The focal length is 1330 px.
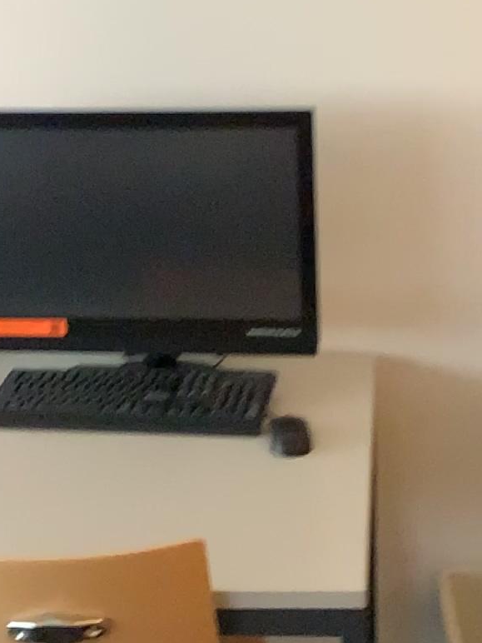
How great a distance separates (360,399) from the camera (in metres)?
2.04

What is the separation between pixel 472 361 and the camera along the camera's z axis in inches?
91.2

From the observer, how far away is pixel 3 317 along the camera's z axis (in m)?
2.15

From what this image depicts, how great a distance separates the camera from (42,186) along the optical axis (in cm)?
205

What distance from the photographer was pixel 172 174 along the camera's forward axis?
201cm

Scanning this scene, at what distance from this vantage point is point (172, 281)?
6.79 feet

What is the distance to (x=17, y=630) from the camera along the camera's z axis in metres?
1.57

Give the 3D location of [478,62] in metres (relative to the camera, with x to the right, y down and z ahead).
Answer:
(0.39, -0.42, 2.13)

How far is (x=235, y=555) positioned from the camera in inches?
65.3

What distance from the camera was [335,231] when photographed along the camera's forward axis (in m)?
2.26
